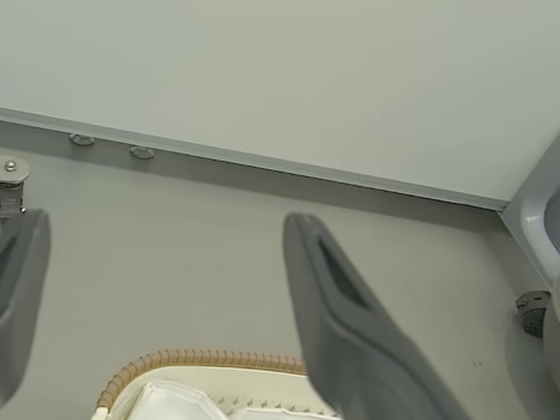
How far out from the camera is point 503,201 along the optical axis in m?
0.98

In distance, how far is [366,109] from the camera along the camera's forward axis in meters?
0.83

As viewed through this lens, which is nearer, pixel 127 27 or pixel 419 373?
pixel 419 373

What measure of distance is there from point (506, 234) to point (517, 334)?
0.22 metres

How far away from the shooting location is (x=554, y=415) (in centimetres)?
77.5

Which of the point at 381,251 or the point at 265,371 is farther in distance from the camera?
the point at 381,251

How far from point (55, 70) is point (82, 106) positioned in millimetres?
61

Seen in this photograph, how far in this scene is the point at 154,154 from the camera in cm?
89.4

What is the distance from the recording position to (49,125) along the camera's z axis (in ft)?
2.48

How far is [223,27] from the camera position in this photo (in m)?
0.71

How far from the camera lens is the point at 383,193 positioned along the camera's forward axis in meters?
1.02

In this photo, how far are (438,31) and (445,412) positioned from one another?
2.491 ft

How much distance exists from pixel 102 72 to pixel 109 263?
0.803 feet

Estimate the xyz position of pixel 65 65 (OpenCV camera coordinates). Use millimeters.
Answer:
(-269, -186, 705)

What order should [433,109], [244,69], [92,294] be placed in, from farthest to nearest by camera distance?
[433,109]
[244,69]
[92,294]

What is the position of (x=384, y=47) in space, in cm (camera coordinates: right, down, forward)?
(12.8, -20.5, 77.2)

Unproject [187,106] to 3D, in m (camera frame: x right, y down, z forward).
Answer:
(-0.121, -0.140, 0.775)

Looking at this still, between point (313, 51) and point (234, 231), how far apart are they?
10.28 inches

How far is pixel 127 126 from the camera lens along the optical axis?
2.552 feet

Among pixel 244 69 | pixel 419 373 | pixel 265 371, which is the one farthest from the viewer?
pixel 244 69

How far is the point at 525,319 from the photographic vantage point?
2.859 ft

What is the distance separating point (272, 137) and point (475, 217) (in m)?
0.41

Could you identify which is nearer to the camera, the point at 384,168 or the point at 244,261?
the point at 244,261
